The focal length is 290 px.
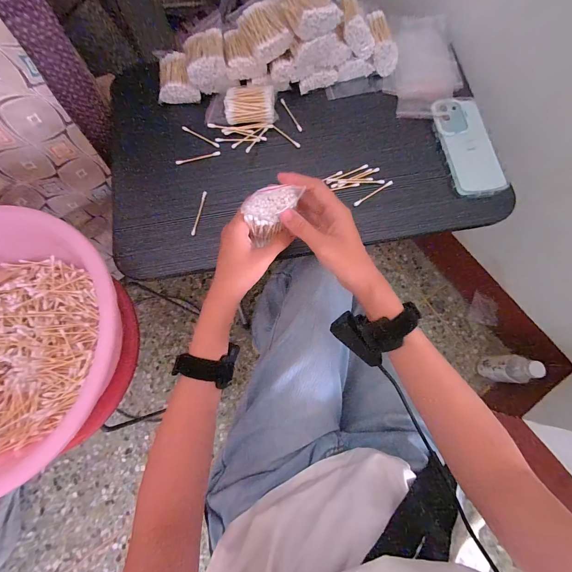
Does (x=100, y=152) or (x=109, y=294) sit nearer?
(x=109, y=294)

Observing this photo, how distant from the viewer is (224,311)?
0.316m

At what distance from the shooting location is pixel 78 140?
0.446m

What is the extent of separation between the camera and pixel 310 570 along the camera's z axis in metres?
0.281

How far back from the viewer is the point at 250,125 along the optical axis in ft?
1.465

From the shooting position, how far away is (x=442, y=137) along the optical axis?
17.14 inches

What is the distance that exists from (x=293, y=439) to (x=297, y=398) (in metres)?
0.052

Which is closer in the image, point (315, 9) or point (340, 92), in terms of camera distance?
point (315, 9)

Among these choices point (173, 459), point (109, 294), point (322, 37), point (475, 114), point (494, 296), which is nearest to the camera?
point (173, 459)

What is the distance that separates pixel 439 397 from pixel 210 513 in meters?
0.342

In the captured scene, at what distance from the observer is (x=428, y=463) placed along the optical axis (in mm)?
378

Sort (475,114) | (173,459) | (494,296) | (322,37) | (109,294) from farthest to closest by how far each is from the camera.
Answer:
(494,296) > (475,114) > (322,37) > (109,294) > (173,459)

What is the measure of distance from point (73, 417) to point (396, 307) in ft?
1.201

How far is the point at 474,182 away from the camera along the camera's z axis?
413mm

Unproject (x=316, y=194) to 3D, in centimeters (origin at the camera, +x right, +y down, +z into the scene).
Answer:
(3.2, -9.7, 30.3)

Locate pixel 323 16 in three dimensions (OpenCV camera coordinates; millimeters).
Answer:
(48, -348, 371)

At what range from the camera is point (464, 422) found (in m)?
0.270

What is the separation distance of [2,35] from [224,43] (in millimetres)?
263

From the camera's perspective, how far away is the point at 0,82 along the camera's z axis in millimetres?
348

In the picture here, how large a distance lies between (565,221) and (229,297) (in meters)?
0.654

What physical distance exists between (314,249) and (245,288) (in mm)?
90

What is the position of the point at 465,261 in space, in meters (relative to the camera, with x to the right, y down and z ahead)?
(0.490, -0.066, 0.781)
